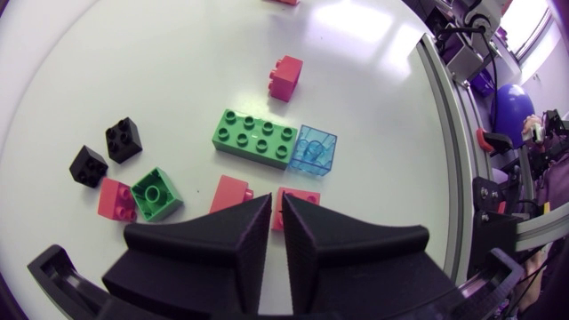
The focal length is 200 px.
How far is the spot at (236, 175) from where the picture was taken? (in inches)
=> 6 inches
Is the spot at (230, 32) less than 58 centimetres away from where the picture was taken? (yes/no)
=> Yes
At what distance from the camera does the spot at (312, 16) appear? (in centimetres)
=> 27 centimetres
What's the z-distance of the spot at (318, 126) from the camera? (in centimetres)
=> 19 centimetres
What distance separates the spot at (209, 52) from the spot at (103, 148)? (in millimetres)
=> 165 millimetres
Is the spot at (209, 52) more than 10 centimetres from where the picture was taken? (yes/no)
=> Yes
